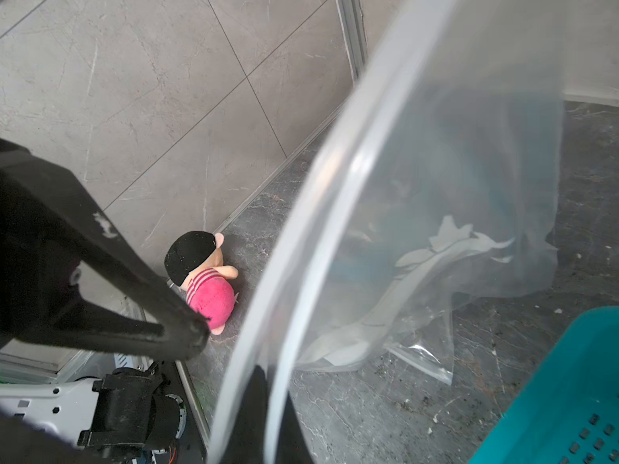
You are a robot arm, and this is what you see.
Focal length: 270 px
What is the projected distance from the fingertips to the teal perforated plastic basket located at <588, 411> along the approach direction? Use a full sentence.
The axial distance from the jaws to the teal perforated plastic basket located at <588, 411> is 86 mm.

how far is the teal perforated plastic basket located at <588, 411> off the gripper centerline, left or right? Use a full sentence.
The left/right gap between the gripper fingers and the teal perforated plastic basket located at <588, 411> measures 284 mm to the right.

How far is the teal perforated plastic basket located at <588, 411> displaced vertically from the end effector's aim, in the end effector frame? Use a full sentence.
In the tool frame, the up-or-down offset from the tool line to the teal perforated plastic basket located at <588, 411> is 159 mm down.

